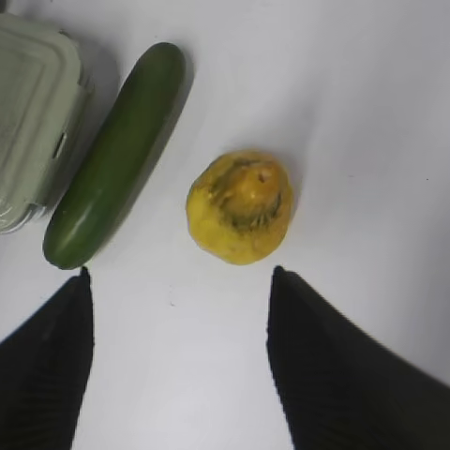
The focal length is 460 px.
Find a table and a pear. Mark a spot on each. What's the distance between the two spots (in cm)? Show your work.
Table: pixel (407, 112), depth ≈ 31.9 cm
Pear: pixel (240, 206), depth ≈ 26.1 cm
Offset in the image plane ≈ 13.8 cm
Depth offset = 31.9 − 26.1 = 5.8 cm
Distance = √(offset in the image plane² + depth offset²) = √(13.8² + 5.8²) = 15.0 cm
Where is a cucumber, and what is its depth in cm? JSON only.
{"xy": [115, 155], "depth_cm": 31.5}
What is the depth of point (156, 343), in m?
0.337
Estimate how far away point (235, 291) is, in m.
0.329
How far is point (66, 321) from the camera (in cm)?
9.4
